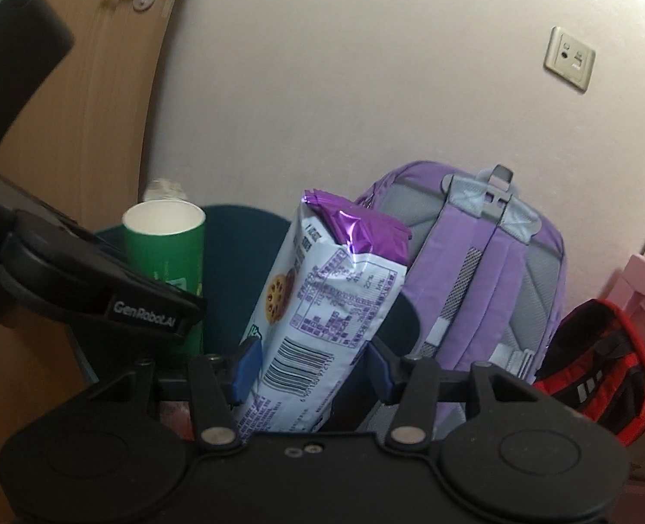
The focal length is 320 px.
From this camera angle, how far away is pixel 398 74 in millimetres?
424

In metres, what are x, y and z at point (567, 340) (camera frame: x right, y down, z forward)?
(0.398, 0.126, 0.398)

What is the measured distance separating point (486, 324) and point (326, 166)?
0.348 meters

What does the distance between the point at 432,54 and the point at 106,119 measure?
0.608 metres

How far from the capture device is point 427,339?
0.379 m

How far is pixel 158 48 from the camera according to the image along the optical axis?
1.445 ft

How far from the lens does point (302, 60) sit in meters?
0.459

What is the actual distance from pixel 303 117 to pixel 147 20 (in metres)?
0.364

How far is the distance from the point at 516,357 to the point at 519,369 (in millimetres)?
18

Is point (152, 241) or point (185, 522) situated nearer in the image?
point (185, 522)

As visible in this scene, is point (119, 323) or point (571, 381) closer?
point (119, 323)

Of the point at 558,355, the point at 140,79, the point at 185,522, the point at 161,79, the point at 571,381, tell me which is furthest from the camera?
the point at 161,79

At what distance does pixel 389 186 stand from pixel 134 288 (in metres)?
0.360

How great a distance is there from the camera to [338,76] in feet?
1.490

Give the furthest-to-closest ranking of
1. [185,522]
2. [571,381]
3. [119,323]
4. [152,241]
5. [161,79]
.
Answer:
[161,79]
[571,381]
[152,241]
[119,323]
[185,522]

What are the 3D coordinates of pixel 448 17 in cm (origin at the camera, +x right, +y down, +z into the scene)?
(19.4, -37.4, 35.8)

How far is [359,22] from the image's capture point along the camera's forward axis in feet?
1.332

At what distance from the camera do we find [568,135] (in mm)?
360

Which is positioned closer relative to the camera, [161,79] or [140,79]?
[140,79]

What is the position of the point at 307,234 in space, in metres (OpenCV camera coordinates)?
(-0.005, -0.010, 0.114)

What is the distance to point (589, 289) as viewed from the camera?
1.392 feet

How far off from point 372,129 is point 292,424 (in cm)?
45.3

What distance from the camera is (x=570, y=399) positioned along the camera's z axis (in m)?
0.333
